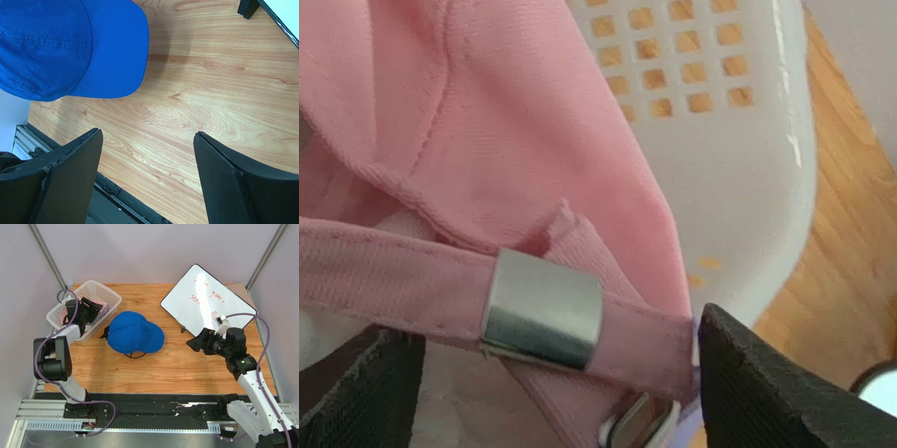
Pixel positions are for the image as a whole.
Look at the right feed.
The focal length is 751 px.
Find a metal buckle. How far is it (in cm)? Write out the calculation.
Location: (543, 311)
Edge pixels: (489, 299), (601, 325)
Apparent size = √((601 - 489)² + (325 - 299)²) = 115 px
Actual size ≈ 2.0 cm
Distance = focal length × actual size / apparent size = 751 × 2.0 / 115 = 13.1 cm
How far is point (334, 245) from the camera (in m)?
0.125
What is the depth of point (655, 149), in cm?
26.4
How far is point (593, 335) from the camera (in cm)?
13.0
